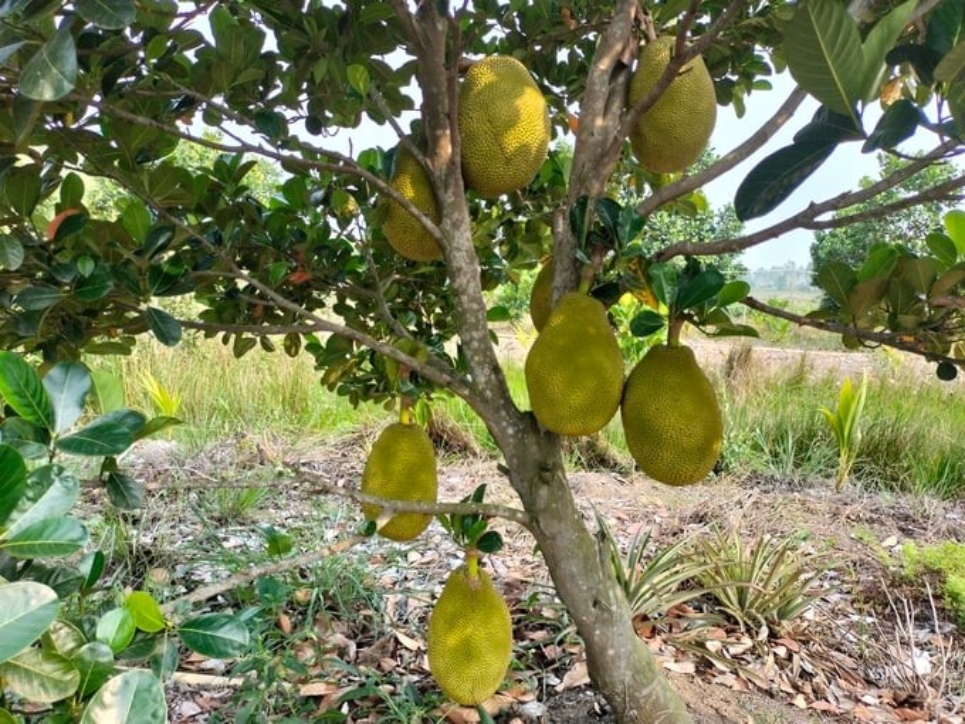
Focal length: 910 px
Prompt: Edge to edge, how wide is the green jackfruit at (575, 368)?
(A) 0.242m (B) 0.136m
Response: (A) 0.242m

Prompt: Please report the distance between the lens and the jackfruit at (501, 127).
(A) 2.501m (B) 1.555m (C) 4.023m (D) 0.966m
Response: (A) 2.501m

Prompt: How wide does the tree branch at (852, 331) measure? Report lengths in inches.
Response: 0.8in

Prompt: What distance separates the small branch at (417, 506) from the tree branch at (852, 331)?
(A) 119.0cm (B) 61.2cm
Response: (A) 119.0cm

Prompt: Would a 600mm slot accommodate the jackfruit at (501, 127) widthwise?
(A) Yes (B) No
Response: (A) Yes

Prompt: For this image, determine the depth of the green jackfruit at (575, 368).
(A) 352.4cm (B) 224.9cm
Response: (B) 224.9cm

